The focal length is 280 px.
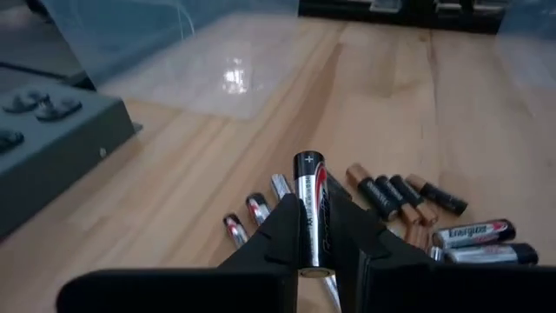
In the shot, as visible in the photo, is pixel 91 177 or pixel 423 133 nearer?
pixel 91 177

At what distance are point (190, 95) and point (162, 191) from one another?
0.489 ft

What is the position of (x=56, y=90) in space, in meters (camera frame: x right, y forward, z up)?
(-0.206, 0.257, 0.063)

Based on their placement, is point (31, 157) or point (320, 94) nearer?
point (31, 157)

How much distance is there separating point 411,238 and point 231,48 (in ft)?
1.227

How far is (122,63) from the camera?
37.0 cm

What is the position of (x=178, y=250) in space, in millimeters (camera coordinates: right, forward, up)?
(-65, 178, -59)

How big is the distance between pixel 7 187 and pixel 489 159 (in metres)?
0.364

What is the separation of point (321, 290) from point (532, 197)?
0.585 ft

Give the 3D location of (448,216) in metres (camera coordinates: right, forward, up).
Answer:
(0.118, 0.196, -0.040)

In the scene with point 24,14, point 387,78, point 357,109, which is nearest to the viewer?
point 357,109

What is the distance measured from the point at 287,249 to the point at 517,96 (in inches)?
14.83

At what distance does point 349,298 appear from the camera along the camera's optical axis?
7.2 centimetres

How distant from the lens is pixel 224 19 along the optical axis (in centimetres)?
53.7

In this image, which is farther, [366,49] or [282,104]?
[366,49]

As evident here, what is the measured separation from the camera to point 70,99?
242 millimetres

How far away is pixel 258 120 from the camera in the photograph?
287 mm

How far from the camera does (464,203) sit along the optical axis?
0.631ft

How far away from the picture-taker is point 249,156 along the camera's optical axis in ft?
0.805

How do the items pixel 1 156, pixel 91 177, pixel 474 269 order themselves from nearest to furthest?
pixel 474 269, pixel 1 156, pixel 91 177

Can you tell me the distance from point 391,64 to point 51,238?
1.330ft

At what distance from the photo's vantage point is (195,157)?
24.6 centimetres

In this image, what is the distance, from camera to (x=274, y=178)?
0.700 feet
